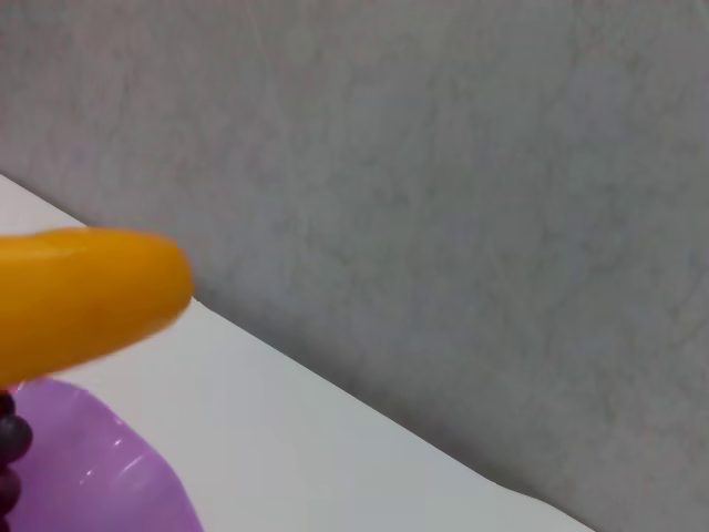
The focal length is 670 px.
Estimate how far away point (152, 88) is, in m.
0.697
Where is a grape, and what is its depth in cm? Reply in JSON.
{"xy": [11, 487], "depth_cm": 26.6}
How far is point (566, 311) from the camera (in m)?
0.529
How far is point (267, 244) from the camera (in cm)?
64.7
